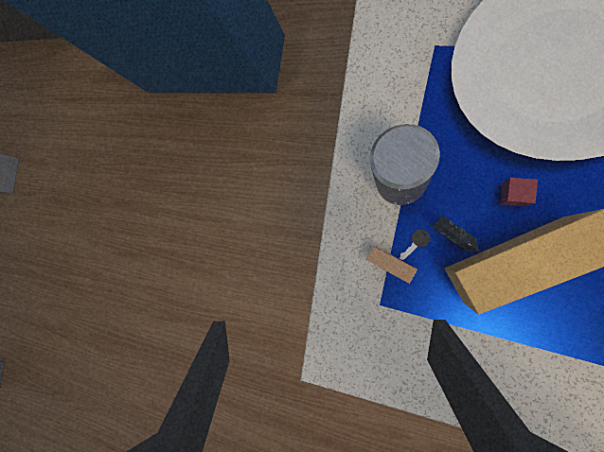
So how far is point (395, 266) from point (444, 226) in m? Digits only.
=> 0.08
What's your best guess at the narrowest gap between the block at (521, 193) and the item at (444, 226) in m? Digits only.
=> 0.05
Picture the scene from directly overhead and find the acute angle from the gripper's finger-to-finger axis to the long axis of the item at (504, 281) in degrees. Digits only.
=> 25
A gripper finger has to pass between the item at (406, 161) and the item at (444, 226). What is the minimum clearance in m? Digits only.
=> 0.04
